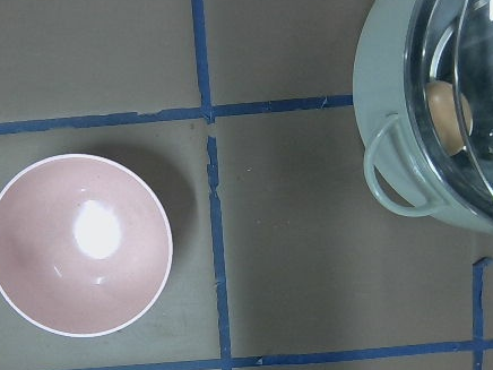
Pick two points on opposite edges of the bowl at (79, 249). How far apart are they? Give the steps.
Physical span ≈ 14.9 cm
Edges: (13, 179), (145, 312)
Apparent span = √((145 - 13)² + (312 - 179)²) = 187 px
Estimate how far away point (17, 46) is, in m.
0.461
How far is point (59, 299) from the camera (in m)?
0.462
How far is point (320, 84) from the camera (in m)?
0.461
